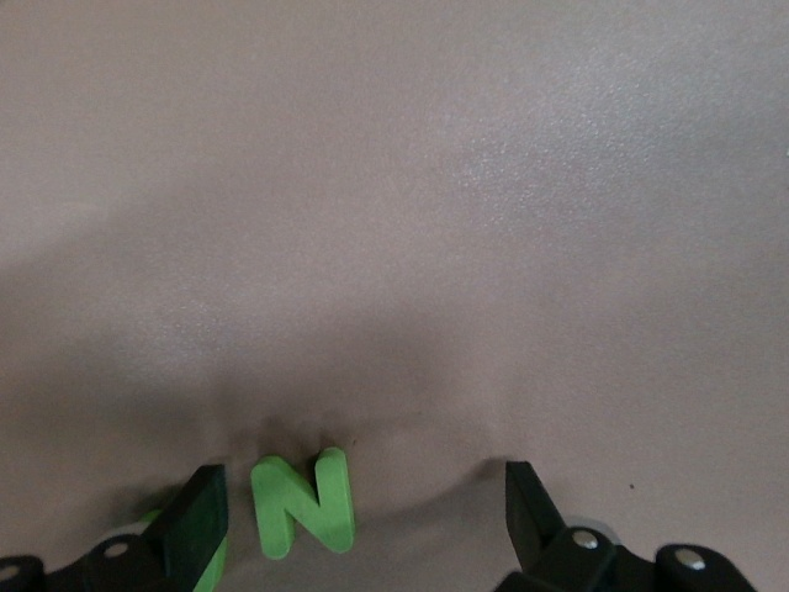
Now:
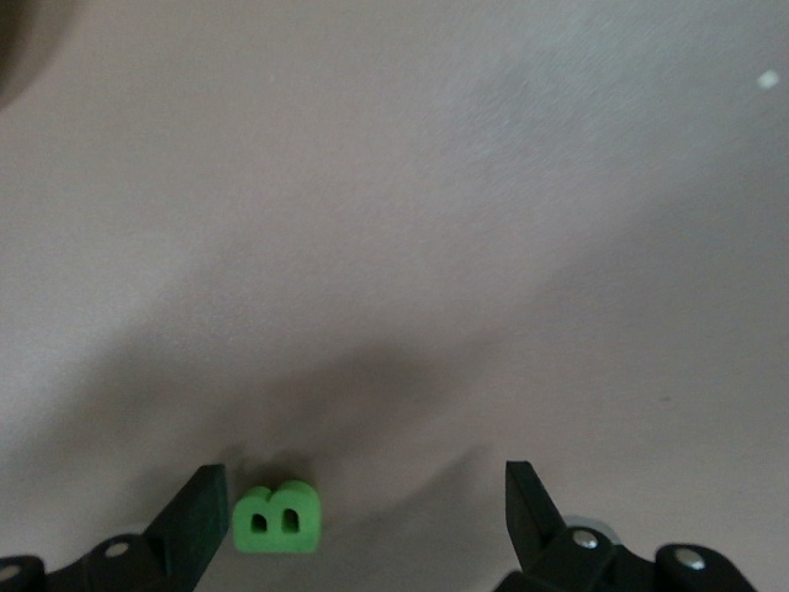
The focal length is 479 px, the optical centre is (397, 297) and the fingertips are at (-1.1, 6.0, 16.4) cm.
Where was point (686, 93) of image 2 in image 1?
[703, 153]
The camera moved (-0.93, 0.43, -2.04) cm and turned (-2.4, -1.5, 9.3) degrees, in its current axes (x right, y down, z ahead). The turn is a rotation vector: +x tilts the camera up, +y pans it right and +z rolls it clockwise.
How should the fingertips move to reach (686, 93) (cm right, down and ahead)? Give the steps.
Match in image 1: (703, 153)
Lens distortion: small
With the camera's turn undone = (703, 153) rotated by (2.4, 1.5, -9.3) degrees = (696, 78)
Parallax in y = 78 - 93 = -15 px
Pixels from centre = 78 - 297 = -219 px
Depth = (focal length · move down - pixels from centre · move ahead) / parallax = (479 · 0.43 - (-219) · (-2.04)) / (-15) = (205.97 - 446.76) / (-15) = -240.79 / (-15) = 16.1 cm
Right of the camera ≈ 9.8 cm
Down from the camera ≈ -7.0 cm
From the fingertips = (right, down, depth) - fingertips = (9.8, -7.0, 16.1) - (-1.1, 6.0, 16.4) = (10.9, -13.0, -0.3) cm
Between the fingers? no
